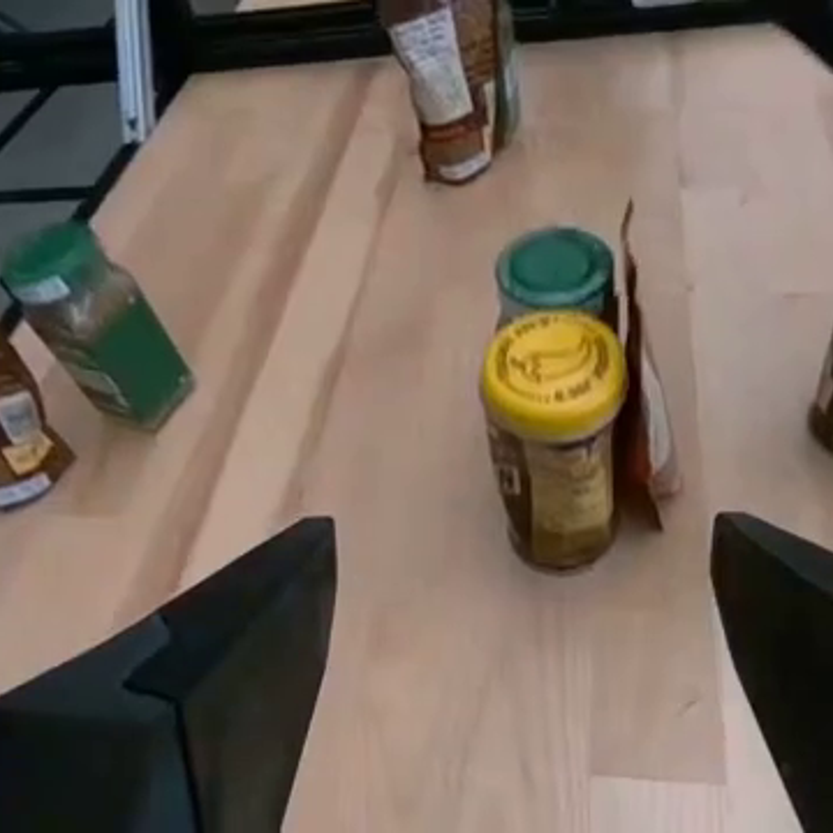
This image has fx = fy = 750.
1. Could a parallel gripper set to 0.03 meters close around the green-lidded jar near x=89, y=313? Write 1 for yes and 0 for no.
0
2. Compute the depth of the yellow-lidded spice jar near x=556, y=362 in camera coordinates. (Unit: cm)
24.6 centimeters
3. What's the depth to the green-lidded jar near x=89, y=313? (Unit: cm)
34.6 centimeters
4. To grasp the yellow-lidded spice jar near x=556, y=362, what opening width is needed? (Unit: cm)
4.1 centimeters
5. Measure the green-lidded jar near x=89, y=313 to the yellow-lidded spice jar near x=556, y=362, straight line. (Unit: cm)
22.8 centimeters
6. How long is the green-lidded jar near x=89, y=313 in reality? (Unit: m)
0.109 meters
